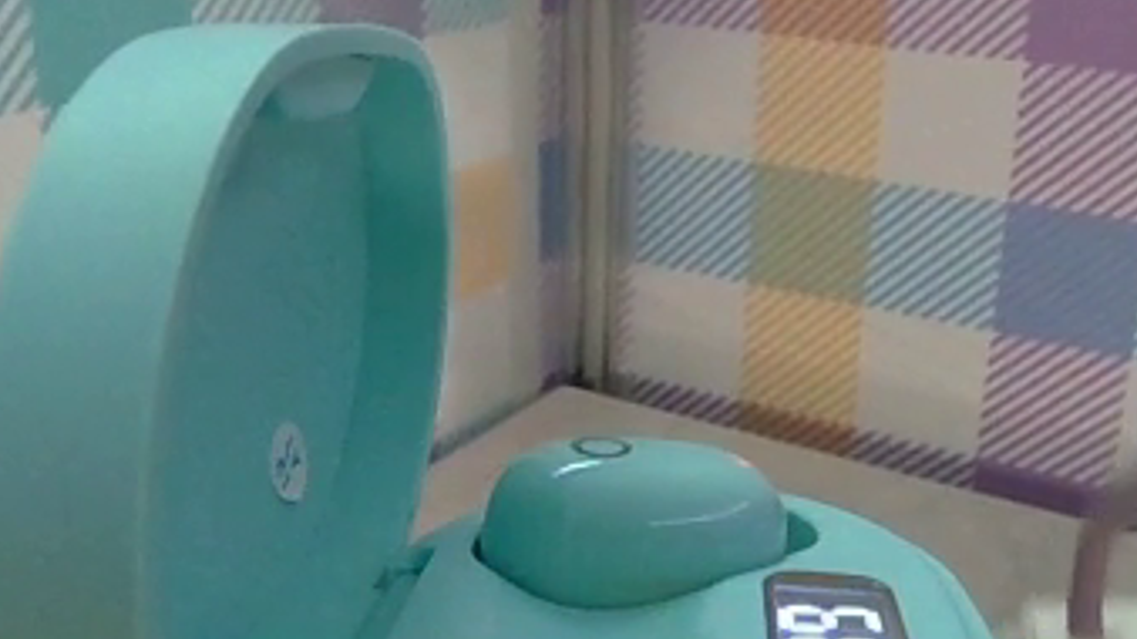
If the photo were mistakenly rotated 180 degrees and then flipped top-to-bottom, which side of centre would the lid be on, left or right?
right

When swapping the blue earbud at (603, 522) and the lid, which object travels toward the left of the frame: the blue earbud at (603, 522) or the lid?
the blue earbud

